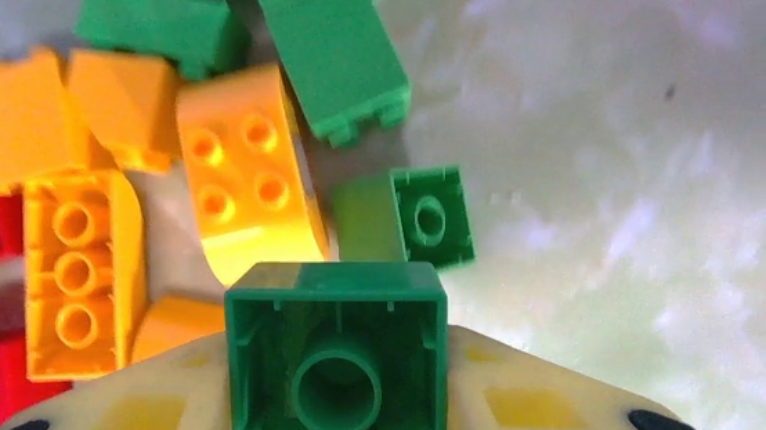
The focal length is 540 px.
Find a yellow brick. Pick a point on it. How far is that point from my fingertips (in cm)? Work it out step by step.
Where the fingertips would meet: at (337, 358), depth: about 9.3 cm
Yellow brick: at (122, 91), depth: about 16.5 cm
Ahead = object depth - fingertip depth = 16.5 - 9.3 = 7.2 cm
Right of the fingertips: about -6.5 cm
Down from the fingertips: about -5.4 cm
Distance = sqrt(ahead^2 + right^2 + down^2) = sqrt(7.2^2 + (-6.5)^2 + (-5.4)^2) = 11.1 cm
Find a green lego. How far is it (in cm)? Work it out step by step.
Position in the image: (338, 346)
Edges: (230, 370), (445, 370)
Apparent size = 445 - 230 = 215 px
Real size: about 3.1 cm
Distance from the camera = focal length * real size / apparent size = 540 * 3.1 / 215 = 7.8 cm
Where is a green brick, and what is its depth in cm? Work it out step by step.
Position in the image: (398, 215)
Edges: (336, 233), (467, 211)
Apparent size = sqrt((467 - 336)^2 + (233 - 211)^2) = 133 px
Real size: about 4.2 cm
Distance from the camera = focal length * real size / apparent size = 540 * 4.2 / 133 = 17.1 cm
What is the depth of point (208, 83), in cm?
16.3
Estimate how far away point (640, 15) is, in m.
0.18
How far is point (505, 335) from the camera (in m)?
0.17
